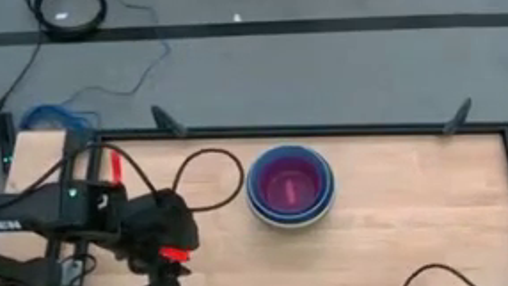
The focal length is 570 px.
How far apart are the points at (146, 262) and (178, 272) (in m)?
0.053
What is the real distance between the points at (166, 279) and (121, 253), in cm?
7.5
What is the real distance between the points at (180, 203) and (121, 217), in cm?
7.9
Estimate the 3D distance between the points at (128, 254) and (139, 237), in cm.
6.1
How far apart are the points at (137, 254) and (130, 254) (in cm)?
1.0
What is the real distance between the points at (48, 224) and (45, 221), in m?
0.006
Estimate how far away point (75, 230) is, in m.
0.692
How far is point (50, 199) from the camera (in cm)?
69.5
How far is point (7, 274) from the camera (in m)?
0.859
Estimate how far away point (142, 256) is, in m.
0.806
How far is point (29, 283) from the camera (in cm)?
88.7
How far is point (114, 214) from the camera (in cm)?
72.4
